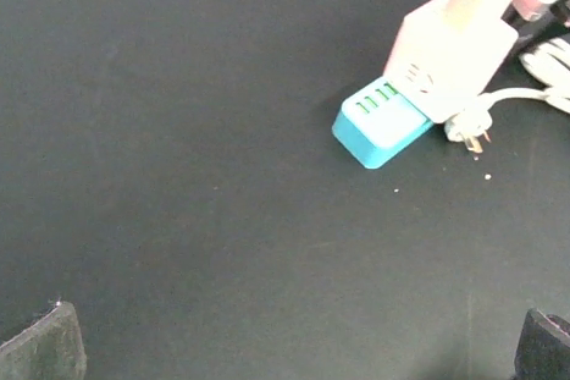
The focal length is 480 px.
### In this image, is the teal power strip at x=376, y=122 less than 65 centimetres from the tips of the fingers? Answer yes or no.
Yes.

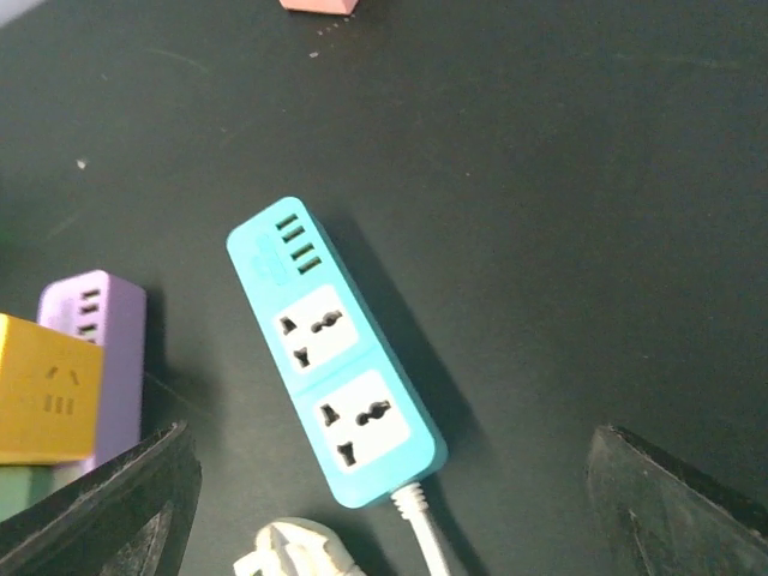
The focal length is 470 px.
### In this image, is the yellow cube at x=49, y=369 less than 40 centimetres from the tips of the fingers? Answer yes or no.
Yes.

